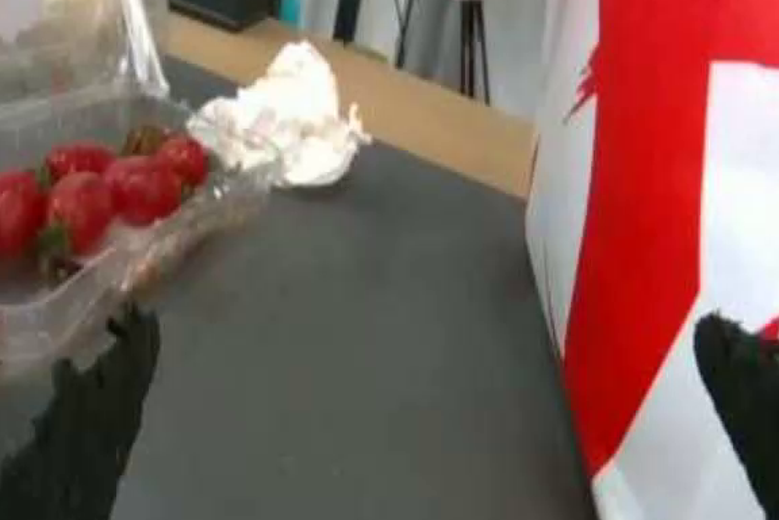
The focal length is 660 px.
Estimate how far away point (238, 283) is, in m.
0.323
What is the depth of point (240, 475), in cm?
23.4
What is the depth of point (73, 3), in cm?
40.3
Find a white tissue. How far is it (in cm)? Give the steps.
Location: (288, 113)
Opposite edges: (251, 86), (323, 184)
Size in pixels = √((323 - 251)² + (184 - 86)²) = 122 px
Actual size ≈ 7.5 cm
Depth = focal length · actual size / size in pixels = 660 · 7.5 / 122 = 40.6 cm
